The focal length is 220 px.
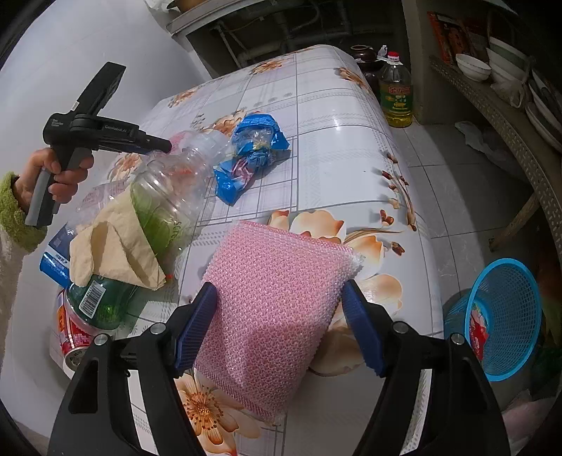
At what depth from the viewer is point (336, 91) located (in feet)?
0.77

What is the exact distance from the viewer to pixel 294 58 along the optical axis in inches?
14.59

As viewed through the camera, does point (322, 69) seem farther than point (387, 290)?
Yes

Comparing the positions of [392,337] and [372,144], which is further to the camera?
[372,144]

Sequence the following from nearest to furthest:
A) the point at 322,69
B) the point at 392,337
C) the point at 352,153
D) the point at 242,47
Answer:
1. the point at 392,337
2. the point at 352,153
3. the point at 322,69
4. the point at 242,47

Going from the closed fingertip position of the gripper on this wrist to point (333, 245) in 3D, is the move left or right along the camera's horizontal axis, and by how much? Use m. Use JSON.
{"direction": "right", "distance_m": 0.031}

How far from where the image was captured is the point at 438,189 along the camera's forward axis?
593 millimetres

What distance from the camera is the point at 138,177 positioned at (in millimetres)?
151

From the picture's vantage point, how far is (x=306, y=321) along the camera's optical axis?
0.10 meters

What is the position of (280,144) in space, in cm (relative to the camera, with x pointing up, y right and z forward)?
(7.9, 0.2, 18.4)

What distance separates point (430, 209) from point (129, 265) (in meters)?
0.76

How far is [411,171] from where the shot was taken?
26.06 inches

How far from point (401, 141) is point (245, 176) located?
0.84 m

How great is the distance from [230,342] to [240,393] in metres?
0.03

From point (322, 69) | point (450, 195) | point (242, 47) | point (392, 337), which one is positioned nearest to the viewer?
point (392, 337)

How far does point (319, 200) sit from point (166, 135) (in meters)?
0.37

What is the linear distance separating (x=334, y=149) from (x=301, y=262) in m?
0.12

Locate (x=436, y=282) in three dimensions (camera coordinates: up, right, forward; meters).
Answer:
(-0.036, 0.113, 0.122)

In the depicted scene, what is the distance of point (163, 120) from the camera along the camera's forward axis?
43.1cm

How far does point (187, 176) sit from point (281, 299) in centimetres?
12.6

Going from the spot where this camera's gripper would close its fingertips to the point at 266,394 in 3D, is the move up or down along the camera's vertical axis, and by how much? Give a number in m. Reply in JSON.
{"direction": "down", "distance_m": 0.051}

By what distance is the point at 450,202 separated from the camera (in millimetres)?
554

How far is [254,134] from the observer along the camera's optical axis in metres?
0.17

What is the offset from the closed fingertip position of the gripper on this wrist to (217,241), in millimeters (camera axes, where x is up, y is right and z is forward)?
(28, -53, 47)

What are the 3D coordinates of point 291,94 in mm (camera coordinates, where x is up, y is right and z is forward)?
(196, 19, 264)

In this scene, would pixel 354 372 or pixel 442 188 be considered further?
pixel 442 188

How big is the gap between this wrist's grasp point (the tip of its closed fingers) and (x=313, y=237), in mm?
43
